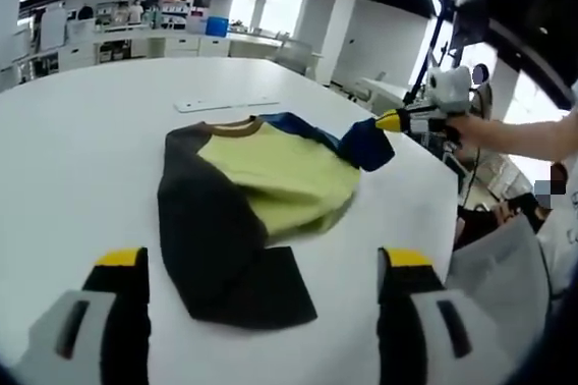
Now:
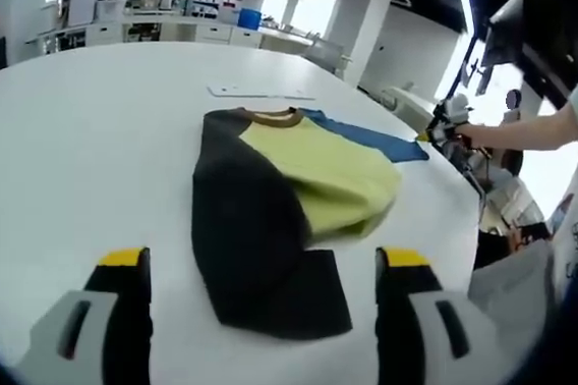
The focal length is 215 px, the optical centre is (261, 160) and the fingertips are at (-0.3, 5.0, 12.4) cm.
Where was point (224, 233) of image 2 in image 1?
[186, 240]
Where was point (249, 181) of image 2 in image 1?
[206, 193]
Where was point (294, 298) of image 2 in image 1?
[255, 292]
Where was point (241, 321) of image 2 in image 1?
[208, 315]
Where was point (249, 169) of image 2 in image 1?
[206, 182]
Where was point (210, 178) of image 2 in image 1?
[172, 194]
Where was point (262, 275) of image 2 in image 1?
[222, 273]
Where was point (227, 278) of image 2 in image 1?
[192, 278]
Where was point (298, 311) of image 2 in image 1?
[260, 303]
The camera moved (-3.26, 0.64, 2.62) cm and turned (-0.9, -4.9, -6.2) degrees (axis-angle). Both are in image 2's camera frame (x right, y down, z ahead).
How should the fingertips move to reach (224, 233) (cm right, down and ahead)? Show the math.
In image 1: (186, 240)
Lens distortion: too large to triangulate
Depth ≈ 16.7 cm
Right of the camera ≈ -3.1 cm
Down from the camera ≈ 6.0 cm
Offset = (right, down, depth) - fingertips = (-3.1, 6.0, 16.7) - (-0.3, 5.0, 12.4) = (-2.8, 1.0, 4.3) cm
Between the fingers? no
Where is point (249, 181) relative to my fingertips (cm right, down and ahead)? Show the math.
In image 1: (206, 193)
Lens distortion: too large to triangulate
Depth ≈ 19.7 cm
Right of the camera = (x - centre x) · depth / focal length = (249 - 261) · 19.7 / 215 = -1.1 cm
Down from the camera = (y - centre y) · depth / focal length = (181 - 160) · 19.7 / 215 = 1.9 cm
Offset = (right, down, depth) - fingertips = (-1.1, 1.9, 19.7) - (-0.3, 5.0, 12.4) = (-0.8, -3.1, 7.3) cm
Between the fingers? no
